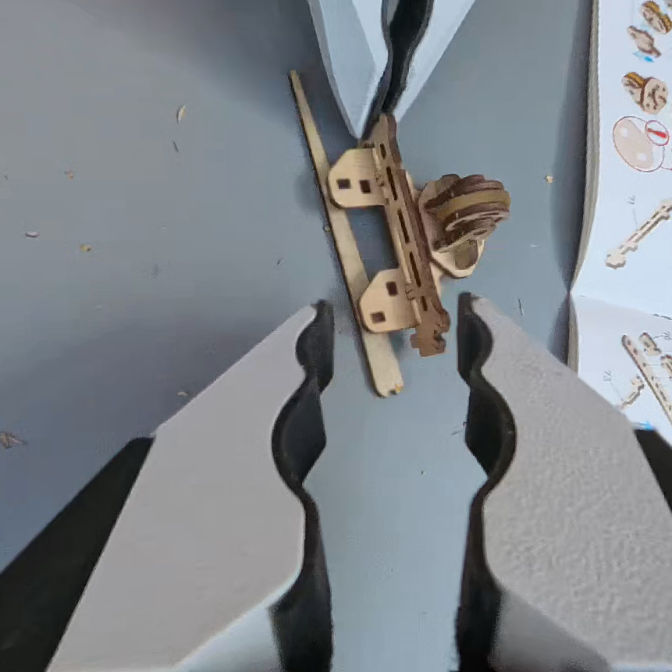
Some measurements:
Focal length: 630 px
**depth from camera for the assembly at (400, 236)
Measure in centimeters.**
18.7 centimeters

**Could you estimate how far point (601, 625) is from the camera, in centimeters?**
6.3 centimeters

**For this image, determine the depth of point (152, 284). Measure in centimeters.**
18.1 centimeters

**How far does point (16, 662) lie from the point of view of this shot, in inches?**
2.6 inches

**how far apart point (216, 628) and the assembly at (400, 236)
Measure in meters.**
0.138 meters

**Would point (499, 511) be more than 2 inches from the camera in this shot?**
Yes

